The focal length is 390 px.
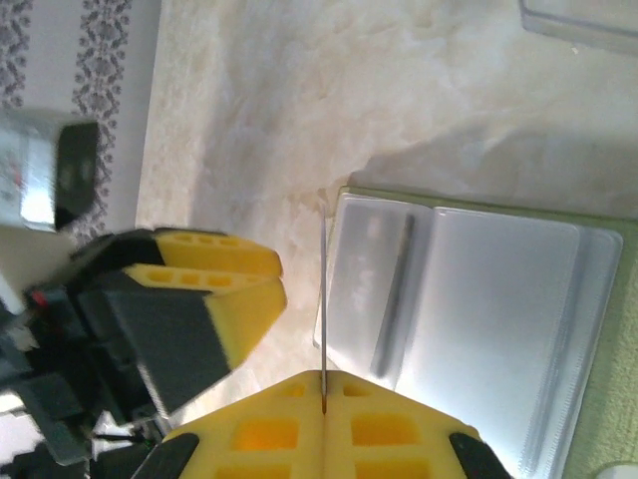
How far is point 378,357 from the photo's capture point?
0.202 metres

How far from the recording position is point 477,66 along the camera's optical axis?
18.2 cm

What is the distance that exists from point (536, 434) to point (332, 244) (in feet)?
0.488

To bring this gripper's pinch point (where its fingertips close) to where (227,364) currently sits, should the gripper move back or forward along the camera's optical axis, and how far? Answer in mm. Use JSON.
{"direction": "forward", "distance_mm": 62}

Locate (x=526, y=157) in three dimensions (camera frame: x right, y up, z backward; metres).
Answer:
(0.086, 0.036, -0.161)

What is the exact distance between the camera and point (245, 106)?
0.368 meters

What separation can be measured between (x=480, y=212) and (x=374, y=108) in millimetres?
102

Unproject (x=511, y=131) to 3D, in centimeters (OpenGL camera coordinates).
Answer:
(8.2, 4.8, -16.7)

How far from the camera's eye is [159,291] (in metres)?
0.145

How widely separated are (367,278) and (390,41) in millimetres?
138

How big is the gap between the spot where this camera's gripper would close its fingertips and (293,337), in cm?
18.9

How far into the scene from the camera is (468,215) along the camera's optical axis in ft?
0.554

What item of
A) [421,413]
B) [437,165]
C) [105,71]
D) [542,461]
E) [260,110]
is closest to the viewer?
[421,413]

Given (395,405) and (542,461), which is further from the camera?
(542,461)

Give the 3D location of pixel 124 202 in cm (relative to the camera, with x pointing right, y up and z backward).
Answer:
(-35.0, 7.5, -70.1)

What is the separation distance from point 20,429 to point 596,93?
84.7cm

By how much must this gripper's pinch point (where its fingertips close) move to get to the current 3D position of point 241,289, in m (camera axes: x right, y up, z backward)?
(-0.031, 0.017, -0.062)

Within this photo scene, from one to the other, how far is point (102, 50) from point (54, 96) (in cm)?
11.2

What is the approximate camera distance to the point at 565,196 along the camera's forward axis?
0.148 meters

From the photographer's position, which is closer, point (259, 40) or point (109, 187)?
point (259, 40)

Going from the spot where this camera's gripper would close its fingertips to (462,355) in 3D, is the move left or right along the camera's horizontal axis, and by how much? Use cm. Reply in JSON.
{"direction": "right", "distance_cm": 6.0}

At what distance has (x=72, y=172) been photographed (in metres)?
0.157

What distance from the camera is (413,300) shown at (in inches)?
7.35

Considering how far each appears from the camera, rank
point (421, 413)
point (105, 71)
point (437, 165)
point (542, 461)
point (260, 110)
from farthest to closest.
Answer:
1. point (105, 71)
2. point (260, 110)
3. point (437, 165)
4. point (542, 461)
5. point (421, 413)

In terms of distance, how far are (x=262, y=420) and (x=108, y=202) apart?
0.721m

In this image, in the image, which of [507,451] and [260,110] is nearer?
[507,451]

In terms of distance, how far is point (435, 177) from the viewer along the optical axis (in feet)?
0.642
